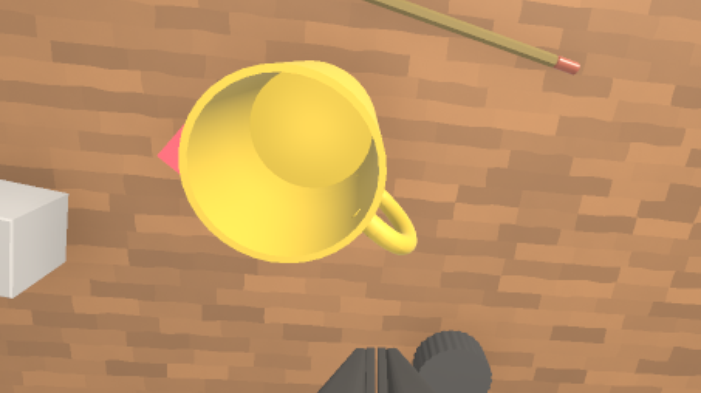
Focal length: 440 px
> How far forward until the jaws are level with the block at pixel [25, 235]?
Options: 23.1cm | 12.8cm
12.8cm
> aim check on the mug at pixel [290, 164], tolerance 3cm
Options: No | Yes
No
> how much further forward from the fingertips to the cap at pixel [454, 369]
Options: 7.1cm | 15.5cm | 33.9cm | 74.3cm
15.5cm
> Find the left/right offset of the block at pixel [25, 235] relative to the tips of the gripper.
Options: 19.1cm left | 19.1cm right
19.1cm left
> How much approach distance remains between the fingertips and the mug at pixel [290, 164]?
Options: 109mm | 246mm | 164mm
164mm
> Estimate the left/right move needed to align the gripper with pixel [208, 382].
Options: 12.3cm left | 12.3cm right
12.3cm left
